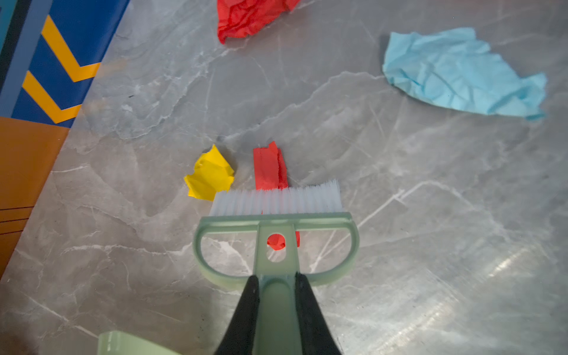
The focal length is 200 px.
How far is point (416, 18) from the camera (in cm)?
15.4
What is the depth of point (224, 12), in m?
0.199
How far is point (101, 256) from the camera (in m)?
0.301
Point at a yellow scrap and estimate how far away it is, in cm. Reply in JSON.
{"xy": [210, 177], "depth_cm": 20.9}
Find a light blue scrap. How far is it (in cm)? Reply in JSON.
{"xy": [455, 70], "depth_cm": 13.3}
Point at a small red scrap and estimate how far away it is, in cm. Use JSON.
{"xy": [268, 167], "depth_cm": 19.1}
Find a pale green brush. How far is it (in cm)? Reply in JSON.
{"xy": [277, 221], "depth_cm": 11.2}
